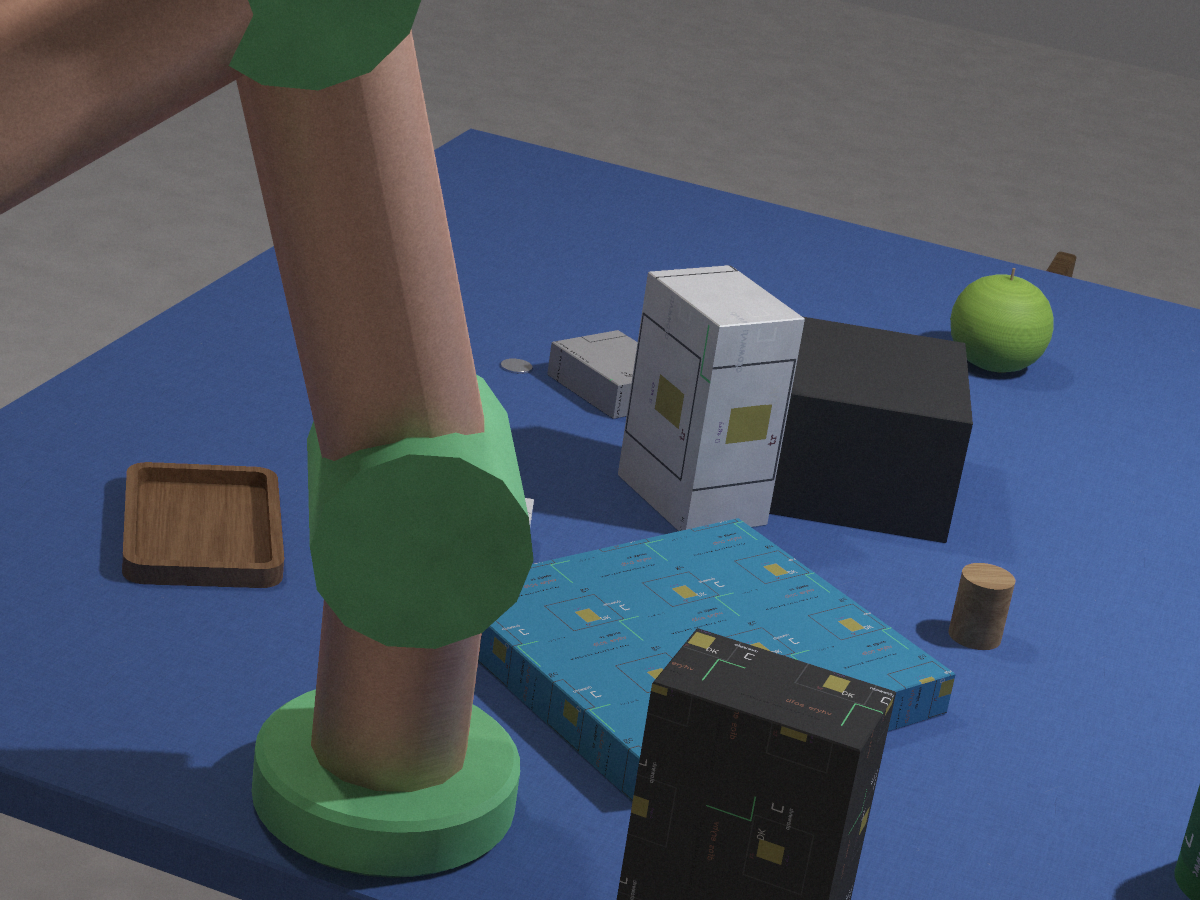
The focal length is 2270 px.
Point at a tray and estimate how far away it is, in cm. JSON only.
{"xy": [202, 526], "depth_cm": 146.4}
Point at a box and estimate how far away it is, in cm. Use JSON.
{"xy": [709, 396], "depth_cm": 149.9}
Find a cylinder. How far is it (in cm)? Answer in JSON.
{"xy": [981, 606], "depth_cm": 144.4}
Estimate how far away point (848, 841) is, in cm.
107.0
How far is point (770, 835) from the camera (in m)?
1.06
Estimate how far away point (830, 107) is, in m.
5.04
